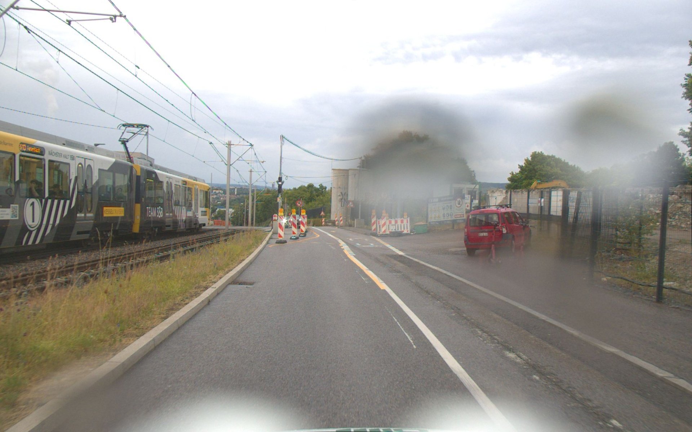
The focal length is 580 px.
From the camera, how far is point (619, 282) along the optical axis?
13.3 metres

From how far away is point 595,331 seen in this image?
25.5ft

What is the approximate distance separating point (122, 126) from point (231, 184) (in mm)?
21734

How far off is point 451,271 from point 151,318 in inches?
376

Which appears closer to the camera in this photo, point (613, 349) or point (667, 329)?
point (613, 349)

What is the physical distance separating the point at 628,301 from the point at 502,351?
5.01 metres

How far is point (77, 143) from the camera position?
20764 mm

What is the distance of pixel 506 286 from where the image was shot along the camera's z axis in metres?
12.5

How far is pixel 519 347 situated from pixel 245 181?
241 feet

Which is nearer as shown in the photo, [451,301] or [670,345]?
[670,345]

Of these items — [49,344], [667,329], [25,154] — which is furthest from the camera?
[25,154]

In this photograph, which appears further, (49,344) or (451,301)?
(451,301)

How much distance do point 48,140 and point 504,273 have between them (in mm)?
14484

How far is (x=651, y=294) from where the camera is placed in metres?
11.4

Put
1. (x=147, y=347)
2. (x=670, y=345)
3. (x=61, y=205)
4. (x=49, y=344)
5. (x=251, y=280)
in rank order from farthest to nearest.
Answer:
(x=61, y=205) → (x=251, y=280) → (x=670, y=345) → (x=147, y=347) → (x=49, y=344)

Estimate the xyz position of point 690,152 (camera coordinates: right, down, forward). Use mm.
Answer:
(34230, -5833, 58818)

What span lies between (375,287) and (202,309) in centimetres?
442

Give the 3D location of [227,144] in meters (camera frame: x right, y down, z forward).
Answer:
(-10.68, -5.57, 50.18)

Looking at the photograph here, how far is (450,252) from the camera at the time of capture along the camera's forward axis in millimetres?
23926

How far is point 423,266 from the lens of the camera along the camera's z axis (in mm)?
17376

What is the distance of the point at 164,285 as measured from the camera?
10.5 m

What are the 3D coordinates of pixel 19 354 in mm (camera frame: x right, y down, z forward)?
(-2927, 1195, 5125)

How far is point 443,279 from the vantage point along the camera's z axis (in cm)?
1415
